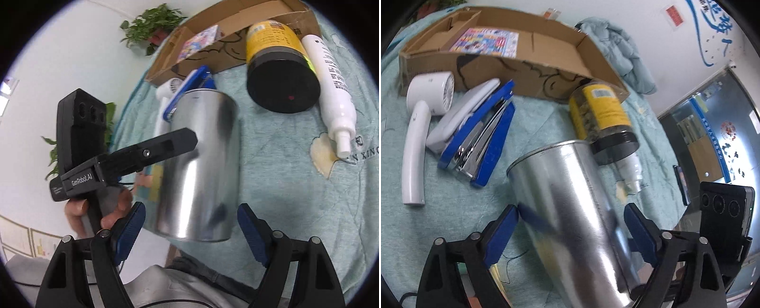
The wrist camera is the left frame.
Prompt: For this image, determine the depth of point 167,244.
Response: 1.059 m.

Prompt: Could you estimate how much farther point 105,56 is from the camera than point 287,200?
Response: 0.610 m.

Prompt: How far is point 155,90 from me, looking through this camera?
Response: 0.455 m.

